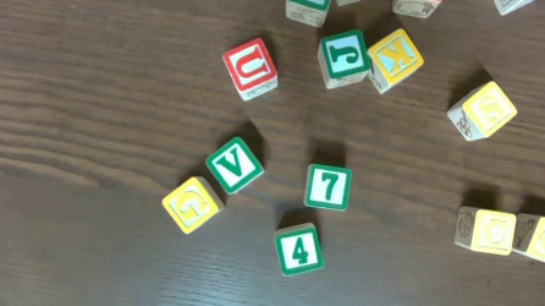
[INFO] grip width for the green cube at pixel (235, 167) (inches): 1.2
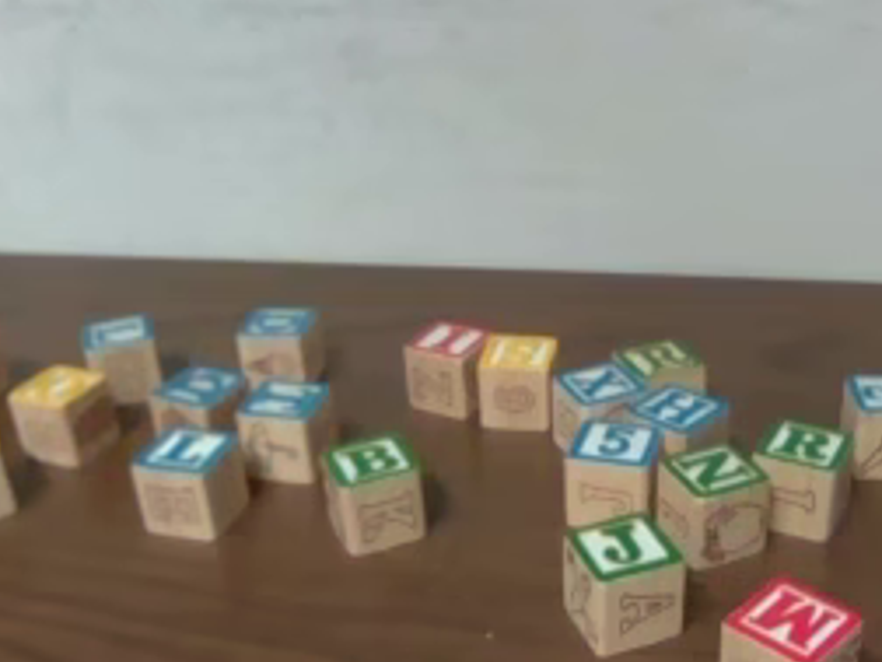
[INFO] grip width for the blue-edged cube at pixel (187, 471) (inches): 1.5
